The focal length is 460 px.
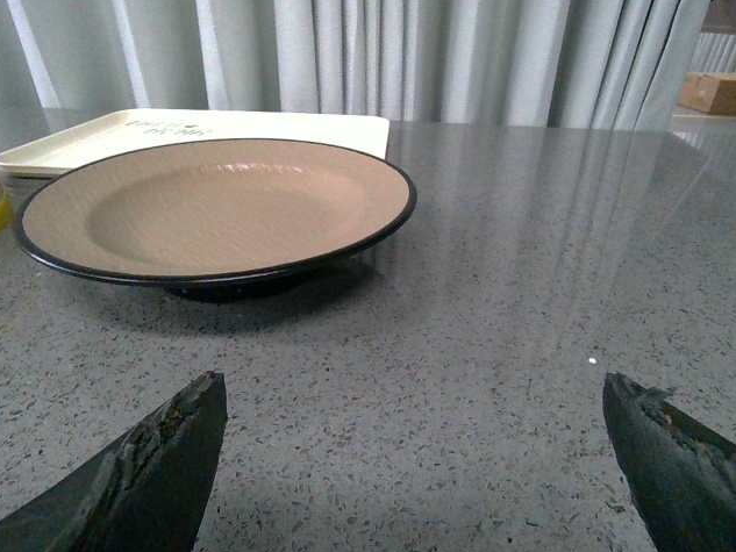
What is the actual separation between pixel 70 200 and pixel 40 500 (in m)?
0.258

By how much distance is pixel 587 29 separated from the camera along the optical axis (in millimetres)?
628

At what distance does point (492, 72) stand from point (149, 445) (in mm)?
721

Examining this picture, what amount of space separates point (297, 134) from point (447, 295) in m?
0.392

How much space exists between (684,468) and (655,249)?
0.303 m

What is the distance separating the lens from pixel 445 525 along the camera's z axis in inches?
5.81

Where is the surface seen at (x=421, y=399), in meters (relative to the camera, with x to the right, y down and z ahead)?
(0.023, 0.052, 0.196)

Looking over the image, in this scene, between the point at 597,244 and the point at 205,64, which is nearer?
the point at 597,244

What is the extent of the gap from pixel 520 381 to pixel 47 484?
18.7cm

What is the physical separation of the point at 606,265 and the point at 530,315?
9.3 cm

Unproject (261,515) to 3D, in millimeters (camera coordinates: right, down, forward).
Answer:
(-35, 78, 149)

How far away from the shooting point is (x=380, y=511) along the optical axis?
15.1 centimetres

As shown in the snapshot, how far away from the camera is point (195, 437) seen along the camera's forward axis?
0.274 feet

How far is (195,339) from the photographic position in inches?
8.95

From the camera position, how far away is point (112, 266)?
0.198m

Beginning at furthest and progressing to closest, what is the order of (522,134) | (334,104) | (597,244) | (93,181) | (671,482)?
1. (334,104)
2. (522,134)
3. (597,244)
4. (93,181)
5. (671,482)

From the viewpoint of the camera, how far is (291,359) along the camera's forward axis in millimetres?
217

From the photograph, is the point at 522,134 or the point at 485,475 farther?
the point at 522,134

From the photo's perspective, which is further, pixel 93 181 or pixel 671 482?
pixel 93 181

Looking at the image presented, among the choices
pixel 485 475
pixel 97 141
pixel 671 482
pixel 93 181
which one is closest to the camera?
pixel 671 482

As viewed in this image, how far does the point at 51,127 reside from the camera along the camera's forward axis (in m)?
0.631

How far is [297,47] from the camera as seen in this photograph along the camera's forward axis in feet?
2.140

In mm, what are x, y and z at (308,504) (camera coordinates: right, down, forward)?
(-20, 76, 152)
